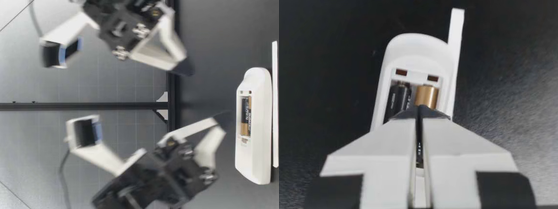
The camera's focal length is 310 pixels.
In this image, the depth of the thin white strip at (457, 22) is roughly 23.6 cm.
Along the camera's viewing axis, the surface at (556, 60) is 24.1 cm out.
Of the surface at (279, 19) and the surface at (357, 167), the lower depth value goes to the surface at (357, 167).
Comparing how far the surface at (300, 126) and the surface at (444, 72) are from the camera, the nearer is the surface at (444, 72).
